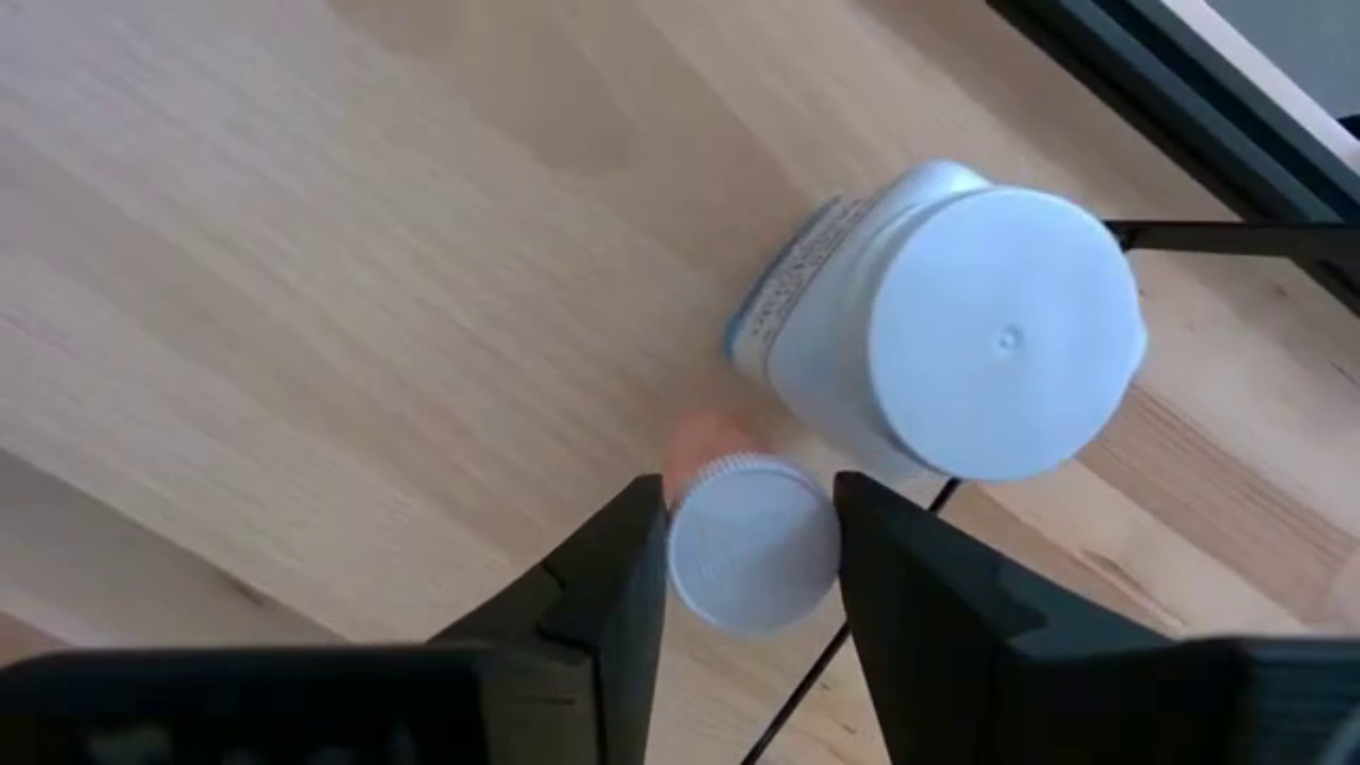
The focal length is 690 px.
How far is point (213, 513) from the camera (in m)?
0.16
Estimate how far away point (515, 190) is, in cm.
15.7
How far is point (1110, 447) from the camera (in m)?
0.22
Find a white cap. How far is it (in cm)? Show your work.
Pixel: (753, 545)
Edge pixels: (753, 455), (753, 632)
Span in the image = 632 − 455 = 177 px
Physical span ≈ 2.6 cm
Depth = focal length × physical span ÷ span in the image = 690 × 2.6 ÷ 177 = 10.1 cm
